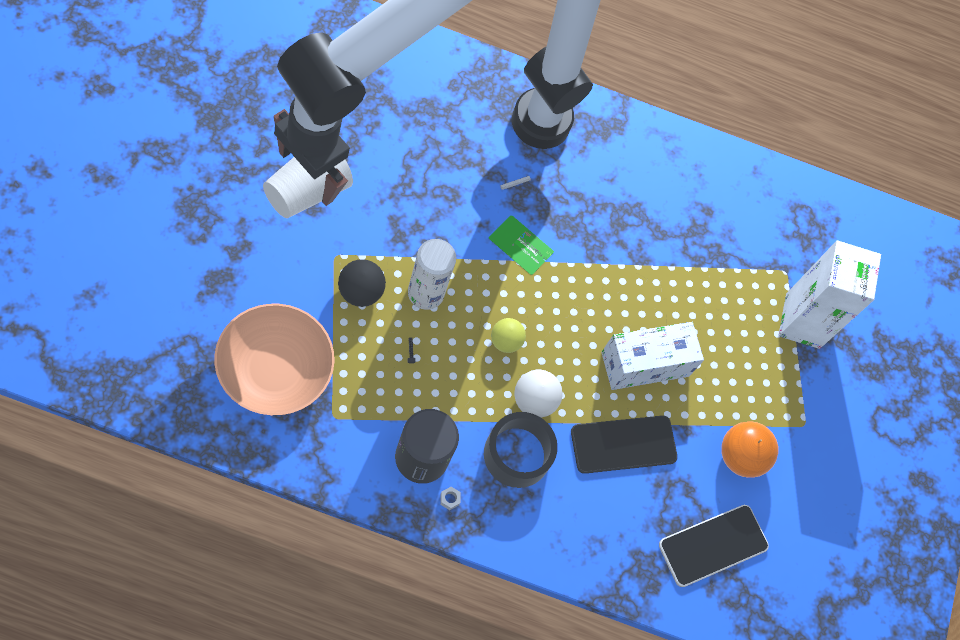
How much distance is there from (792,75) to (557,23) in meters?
1.561

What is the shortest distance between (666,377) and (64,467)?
127.6cm

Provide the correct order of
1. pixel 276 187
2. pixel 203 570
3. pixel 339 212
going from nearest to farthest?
1. pixel 276 187
2. pixel 339 212
3. pixel 203 570

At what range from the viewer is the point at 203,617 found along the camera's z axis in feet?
8.262

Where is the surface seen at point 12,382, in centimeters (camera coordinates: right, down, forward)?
(-62.4, 8.3, 178.6)

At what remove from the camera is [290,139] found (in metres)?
1.596

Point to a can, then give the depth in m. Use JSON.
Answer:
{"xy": [426, 446], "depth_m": 1.726}

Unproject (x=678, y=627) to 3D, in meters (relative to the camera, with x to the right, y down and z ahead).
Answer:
(0.268, 0.414, 1.802)

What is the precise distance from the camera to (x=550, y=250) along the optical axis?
197.9 centimetres

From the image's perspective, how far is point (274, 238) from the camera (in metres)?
1.920

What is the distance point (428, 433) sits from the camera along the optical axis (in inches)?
68.22

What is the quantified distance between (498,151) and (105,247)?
59.4 centimetres

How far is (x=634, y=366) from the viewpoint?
6.080ft

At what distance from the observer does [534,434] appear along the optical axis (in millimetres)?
1867

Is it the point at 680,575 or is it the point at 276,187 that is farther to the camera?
the point at 680,575

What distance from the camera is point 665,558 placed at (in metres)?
1.828

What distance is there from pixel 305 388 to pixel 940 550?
3.039 ft

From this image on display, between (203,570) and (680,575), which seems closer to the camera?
(680,575)
